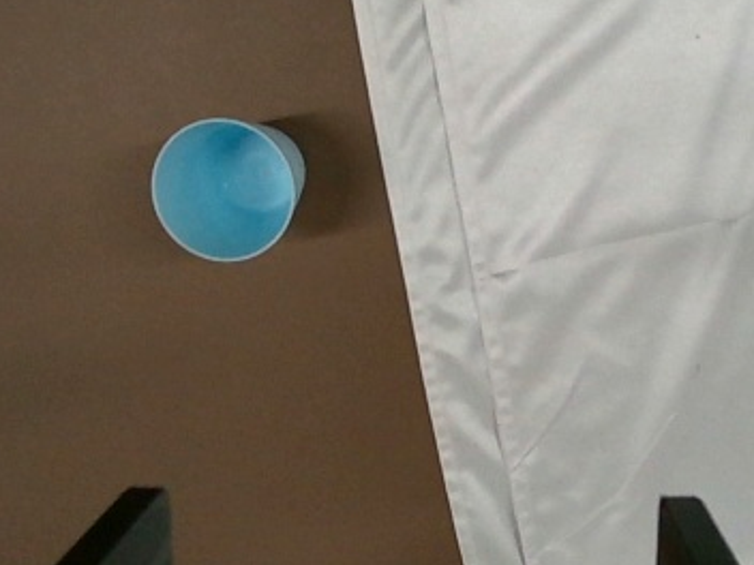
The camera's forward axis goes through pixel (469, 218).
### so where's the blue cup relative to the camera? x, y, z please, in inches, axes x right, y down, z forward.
[-6.0, -1.1, 20.5]

